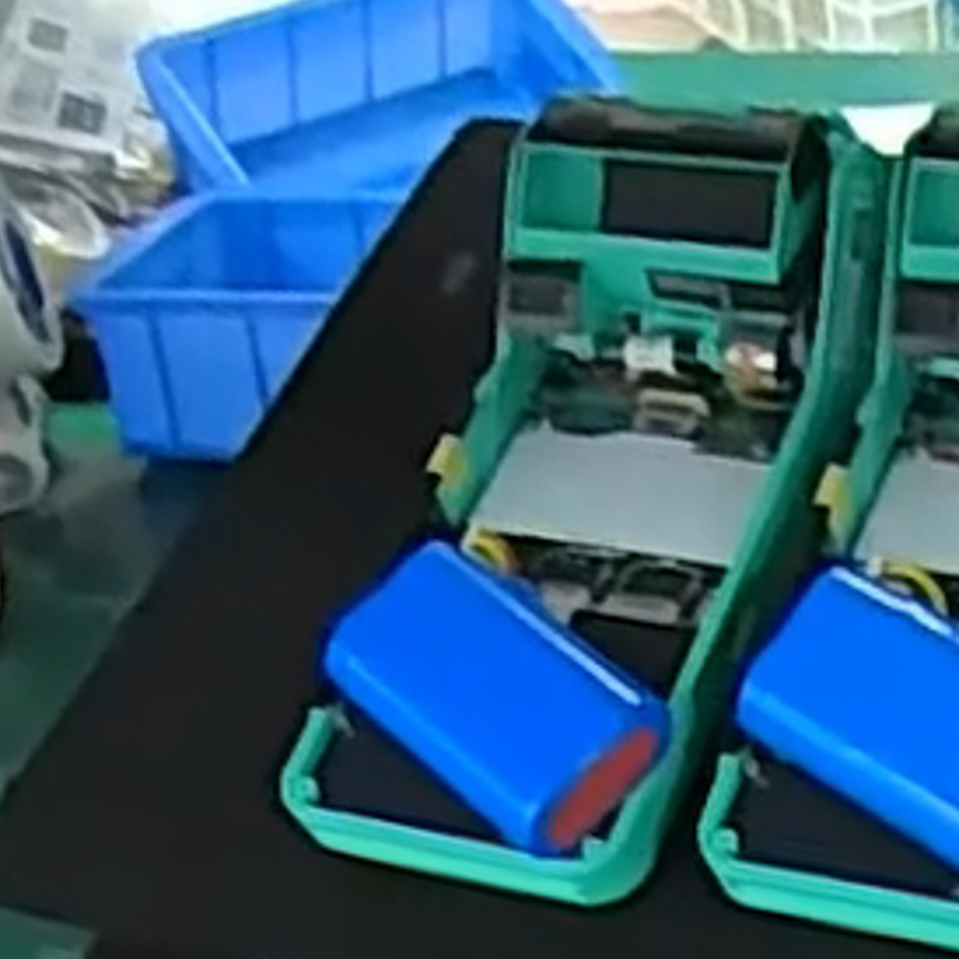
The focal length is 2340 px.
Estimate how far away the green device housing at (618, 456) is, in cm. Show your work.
Endpoints: (754, 108), (460, 885)
Real size ≈ 16.8 cm
Size in pixels = √((754 − 460)² + (885 − 108)²) = 831 px
Distance from the camera = focal length × real size ÷ size in pixels = 2340 × 16.8 ÷ 831 = 47.3 cm
